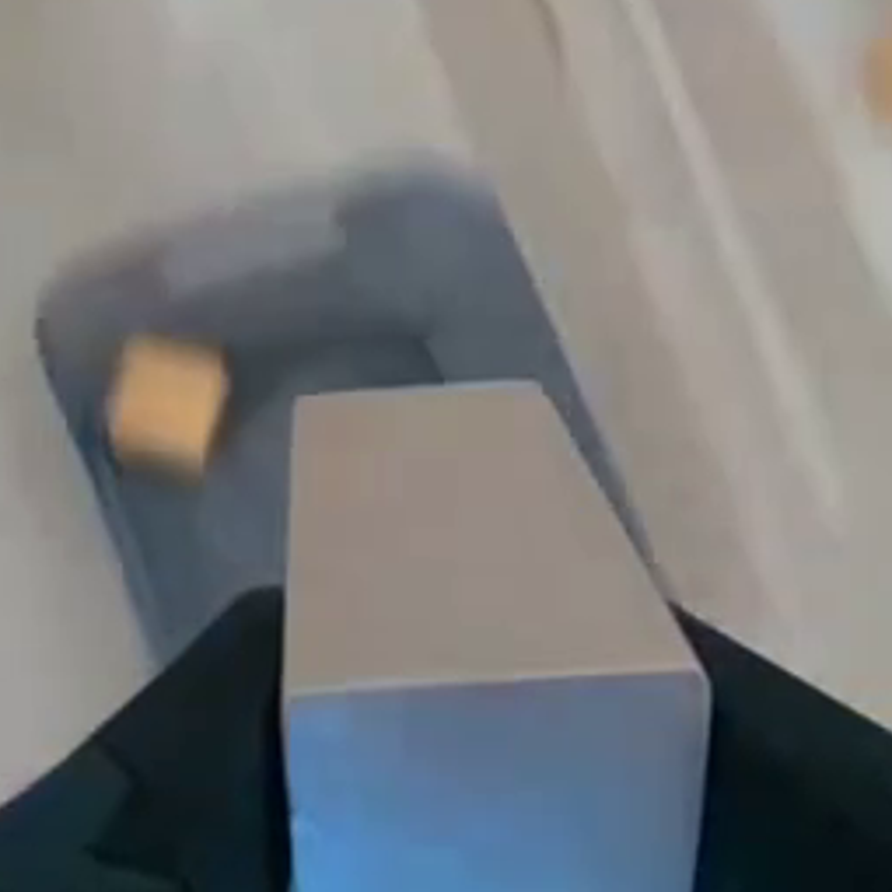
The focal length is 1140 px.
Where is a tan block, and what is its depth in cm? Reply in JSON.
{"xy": [477, 676], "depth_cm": 7.9}
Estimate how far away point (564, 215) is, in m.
0.428
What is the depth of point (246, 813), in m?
0.073
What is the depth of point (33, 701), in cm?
35.8
